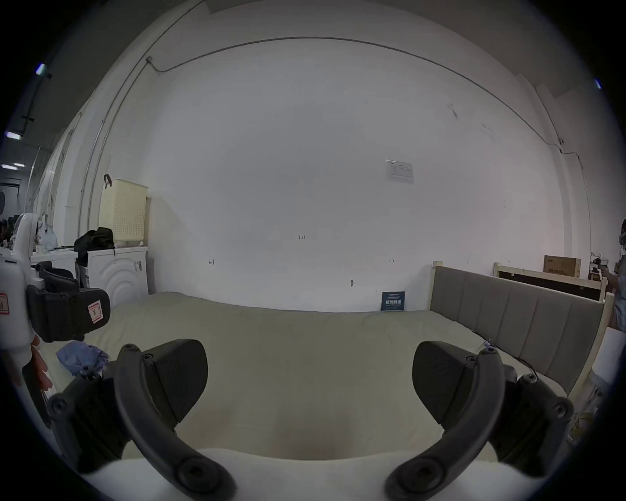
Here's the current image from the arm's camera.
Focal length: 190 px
What's the range from the camera to the surface at (219, 113)? (Unit: mm) Around 1105 mm.
Is the surface at (401, 195) out past 2700 mm from the camera? Write 1 for yes and 0 for no. 0
Am I right that the surface at (357, 337) is closer to the camera than the surface at (474, 230), or not? Write 1 for yes and 0 for no. 1
What's the distance from my viewpoint to the surface at (448, 245)? (Unit: mm) Around 1162 mm.
Taking depth into account, what's the distance between the surface at (405, 216) and the surface at (357, 337)? (Unit: mm) Around 857 mm.
